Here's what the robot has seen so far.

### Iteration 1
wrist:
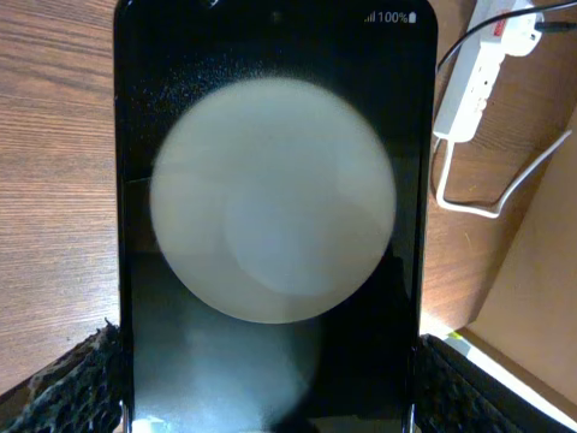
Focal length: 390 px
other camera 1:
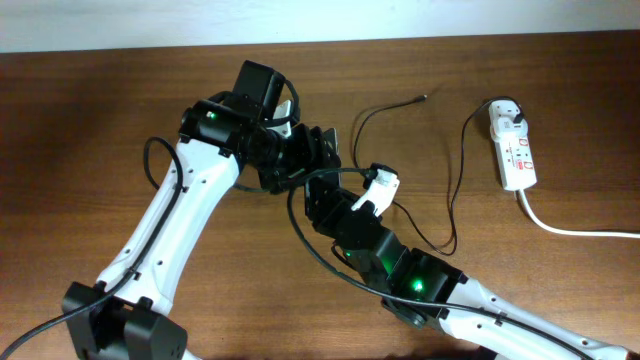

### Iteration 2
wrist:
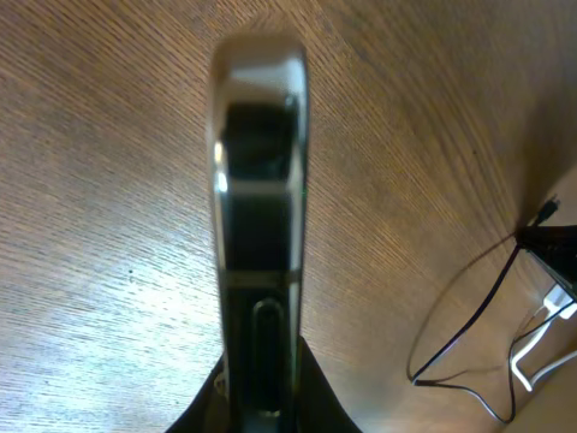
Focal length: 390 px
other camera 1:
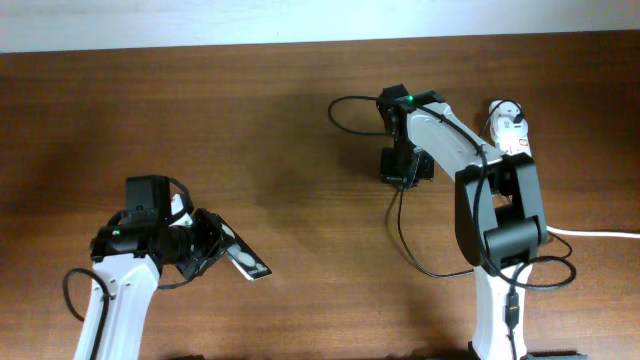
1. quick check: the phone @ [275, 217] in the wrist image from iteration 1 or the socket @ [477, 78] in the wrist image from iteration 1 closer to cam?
the phone
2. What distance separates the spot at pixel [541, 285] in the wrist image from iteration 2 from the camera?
51.0 cm
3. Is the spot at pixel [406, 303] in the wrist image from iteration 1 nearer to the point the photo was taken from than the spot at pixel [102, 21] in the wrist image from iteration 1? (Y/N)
Y
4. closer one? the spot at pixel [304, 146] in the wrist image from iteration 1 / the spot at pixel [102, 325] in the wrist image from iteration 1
the spot at pixel [304, 146] in the wrist image from iteration 1
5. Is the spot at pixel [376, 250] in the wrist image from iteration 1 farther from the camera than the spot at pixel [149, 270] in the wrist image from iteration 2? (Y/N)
N
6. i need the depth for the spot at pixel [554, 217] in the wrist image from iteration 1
75.0 cm
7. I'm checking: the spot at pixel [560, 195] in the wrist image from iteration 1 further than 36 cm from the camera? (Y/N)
Y
